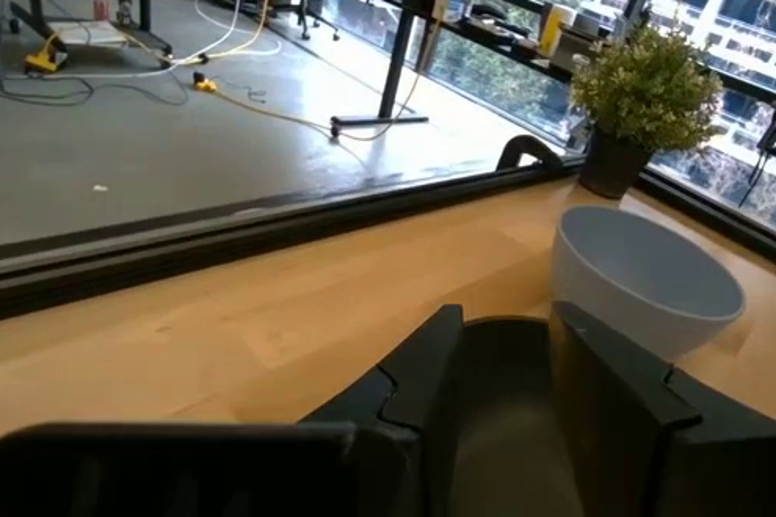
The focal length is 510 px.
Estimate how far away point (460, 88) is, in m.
3.69
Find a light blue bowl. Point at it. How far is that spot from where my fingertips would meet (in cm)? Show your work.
Where the fingertips would meet: at (500, 328), depth ≈ 11.0 cm
Light blue bowl: at (634, 273), depth ≈ 46.8 cm
Forward = object depth - fingertip depth = 46.8 - 11.0 = 35.8 cm
Right of the fingertips ≈ 15.7 cm
Down from the fingertips ≈ 1.2 cm
Total distance = √(forward² + right² + down²) = √(35.8² + 15.7² + 1.2²) = 39.1 cm
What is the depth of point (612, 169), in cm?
66.8
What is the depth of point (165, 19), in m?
3.54
